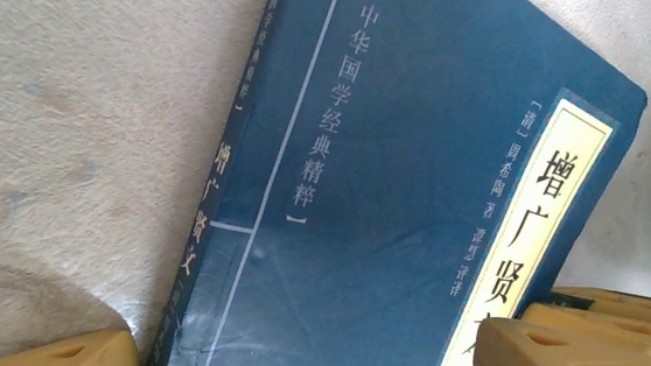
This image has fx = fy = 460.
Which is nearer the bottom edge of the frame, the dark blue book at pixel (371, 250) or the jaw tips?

the jaw tips

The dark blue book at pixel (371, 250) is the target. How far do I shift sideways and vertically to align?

1.6cm to the right and 1.2cm up

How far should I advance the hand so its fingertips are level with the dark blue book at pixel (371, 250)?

1.6cm

